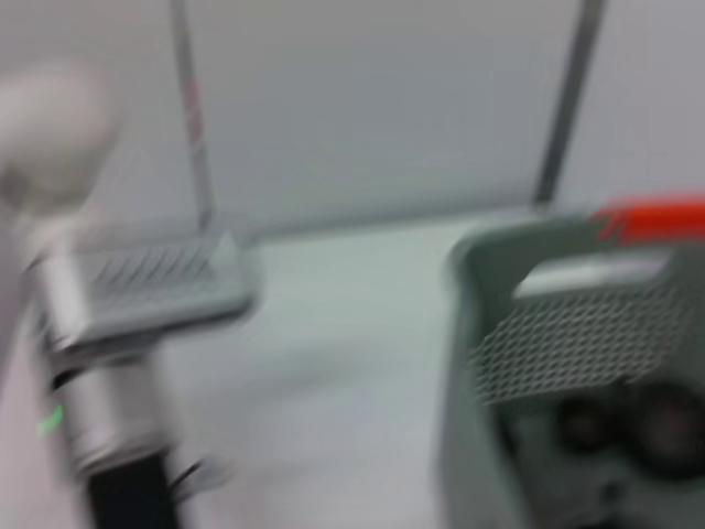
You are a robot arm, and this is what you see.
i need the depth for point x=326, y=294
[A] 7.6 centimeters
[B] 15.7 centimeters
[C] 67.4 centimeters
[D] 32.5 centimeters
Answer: [C] 67.4 centimeters
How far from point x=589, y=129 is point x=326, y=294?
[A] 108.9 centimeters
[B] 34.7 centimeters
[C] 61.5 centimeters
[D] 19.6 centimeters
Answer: [B] 34.7 centimeters
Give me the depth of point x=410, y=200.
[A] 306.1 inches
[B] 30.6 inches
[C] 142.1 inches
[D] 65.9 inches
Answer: [B] 30.6 inches
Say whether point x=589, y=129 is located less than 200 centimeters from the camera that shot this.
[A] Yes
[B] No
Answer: [A] Yes
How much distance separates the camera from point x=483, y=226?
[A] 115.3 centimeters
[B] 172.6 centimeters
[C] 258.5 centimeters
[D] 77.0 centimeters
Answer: [D] 77.0 centimeters
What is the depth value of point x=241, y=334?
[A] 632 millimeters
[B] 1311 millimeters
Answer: [A] 632 millimeters
